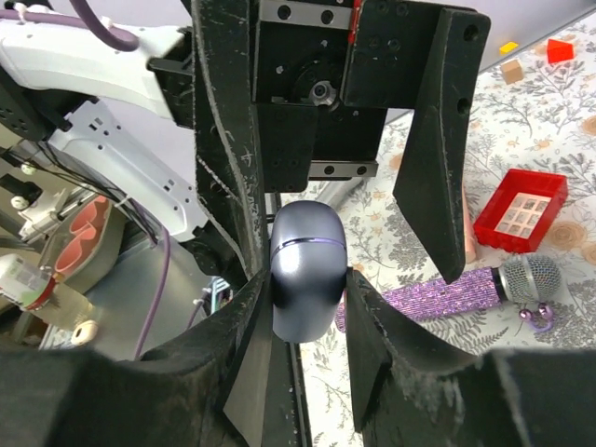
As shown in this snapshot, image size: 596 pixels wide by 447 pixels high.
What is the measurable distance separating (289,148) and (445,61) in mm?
84

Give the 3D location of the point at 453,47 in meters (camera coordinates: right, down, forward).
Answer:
(0.070, -0.079, 0.179)

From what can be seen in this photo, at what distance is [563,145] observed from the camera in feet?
1.658

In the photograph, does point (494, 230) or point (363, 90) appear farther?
point (494, 230)

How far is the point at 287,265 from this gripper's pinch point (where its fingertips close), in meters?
0.018

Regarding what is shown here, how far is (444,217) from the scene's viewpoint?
17.9cm

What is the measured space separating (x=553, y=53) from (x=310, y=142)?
1.987 ft

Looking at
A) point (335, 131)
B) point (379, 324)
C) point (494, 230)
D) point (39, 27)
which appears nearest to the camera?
point (379, 324)

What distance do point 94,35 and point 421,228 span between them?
312mm

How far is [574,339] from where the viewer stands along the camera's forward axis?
35.8 cm

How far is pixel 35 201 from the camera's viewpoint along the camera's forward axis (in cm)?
136.8

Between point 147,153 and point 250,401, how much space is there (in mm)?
468

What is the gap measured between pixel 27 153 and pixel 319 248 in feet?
2.726

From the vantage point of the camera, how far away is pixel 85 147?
17.95 inches

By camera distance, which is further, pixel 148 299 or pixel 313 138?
pixel 148 299

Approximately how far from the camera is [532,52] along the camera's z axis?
0.664m

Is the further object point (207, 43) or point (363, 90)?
point (363, 90)

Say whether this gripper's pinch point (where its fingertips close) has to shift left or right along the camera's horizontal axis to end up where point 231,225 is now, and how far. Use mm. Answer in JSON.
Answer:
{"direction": "left", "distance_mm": 35}

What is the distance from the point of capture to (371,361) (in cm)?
7.0

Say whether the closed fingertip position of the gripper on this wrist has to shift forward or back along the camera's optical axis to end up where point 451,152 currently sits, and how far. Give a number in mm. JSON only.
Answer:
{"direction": "forward", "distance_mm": 32}

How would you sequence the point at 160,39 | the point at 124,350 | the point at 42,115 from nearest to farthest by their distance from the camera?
the point at 160,39 → the point at 42,115 → the point at 124,350

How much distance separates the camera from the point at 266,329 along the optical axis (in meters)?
0.114

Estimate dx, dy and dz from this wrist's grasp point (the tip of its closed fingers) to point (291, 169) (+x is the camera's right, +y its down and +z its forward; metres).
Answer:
(-0.007, -0.049, 0.068)

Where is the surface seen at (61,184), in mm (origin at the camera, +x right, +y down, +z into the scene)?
(-781, -128, 1353)

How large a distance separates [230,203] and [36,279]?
73.7 cm

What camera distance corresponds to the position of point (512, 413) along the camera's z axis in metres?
0.029

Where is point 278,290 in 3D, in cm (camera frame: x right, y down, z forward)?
(-0.6, 2.3, 13.9)
